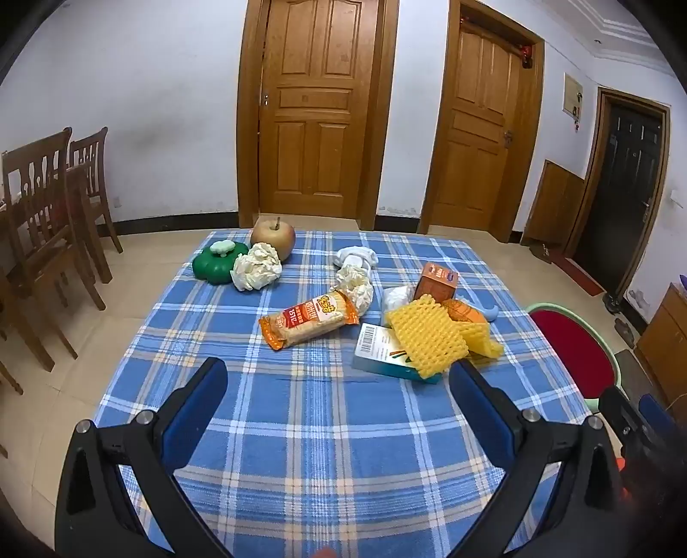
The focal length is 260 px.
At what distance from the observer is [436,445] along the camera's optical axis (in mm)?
183

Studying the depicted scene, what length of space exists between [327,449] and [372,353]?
0.100 meters

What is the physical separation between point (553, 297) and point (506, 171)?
47.70 inches

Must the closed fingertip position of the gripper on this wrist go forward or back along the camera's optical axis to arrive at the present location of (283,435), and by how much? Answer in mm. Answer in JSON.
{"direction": "forward", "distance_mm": 54}

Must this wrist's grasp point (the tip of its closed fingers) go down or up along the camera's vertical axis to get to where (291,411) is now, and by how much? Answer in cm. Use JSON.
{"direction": "down", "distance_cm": 7.4}

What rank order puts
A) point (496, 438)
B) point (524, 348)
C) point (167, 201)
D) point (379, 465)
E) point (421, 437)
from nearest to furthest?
point (496, 438) → point (379, 465) → point (421, 437) → point (524, 348) → point (167, 201)

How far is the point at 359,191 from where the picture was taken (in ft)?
6.322

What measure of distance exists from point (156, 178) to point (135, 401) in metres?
1.947

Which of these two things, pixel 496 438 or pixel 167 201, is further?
pixel 167 201

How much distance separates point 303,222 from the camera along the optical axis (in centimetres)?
194.5

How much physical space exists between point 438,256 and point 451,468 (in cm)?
38.3

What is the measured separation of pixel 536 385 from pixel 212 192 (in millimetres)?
1953

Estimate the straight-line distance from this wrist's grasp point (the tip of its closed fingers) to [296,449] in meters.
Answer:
0.110

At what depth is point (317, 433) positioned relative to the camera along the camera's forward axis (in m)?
0.190

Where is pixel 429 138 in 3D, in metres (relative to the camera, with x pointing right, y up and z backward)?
(0.616, 1.004, -1.559)

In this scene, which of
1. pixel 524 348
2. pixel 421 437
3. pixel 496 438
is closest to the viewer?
pixel 496 438

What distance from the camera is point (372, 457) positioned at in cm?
17.5

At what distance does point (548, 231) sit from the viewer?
80.82 inches

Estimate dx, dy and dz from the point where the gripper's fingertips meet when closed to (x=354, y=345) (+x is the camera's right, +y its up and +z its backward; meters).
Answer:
(0.014, -0.031, -0.146)

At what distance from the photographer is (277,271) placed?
1.105ft

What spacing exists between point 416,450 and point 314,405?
96 millimetres

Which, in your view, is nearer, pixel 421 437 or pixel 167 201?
pixel 421 437

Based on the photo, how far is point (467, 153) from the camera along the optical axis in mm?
1826

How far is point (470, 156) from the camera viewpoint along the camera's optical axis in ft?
6.026

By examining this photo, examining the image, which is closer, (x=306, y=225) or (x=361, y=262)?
(x=361, y=262)

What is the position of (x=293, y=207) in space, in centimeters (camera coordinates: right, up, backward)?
(-37.3, 61.1, -202.5)

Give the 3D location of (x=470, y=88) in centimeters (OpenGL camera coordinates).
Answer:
(103.4, 155.6, -148.3)
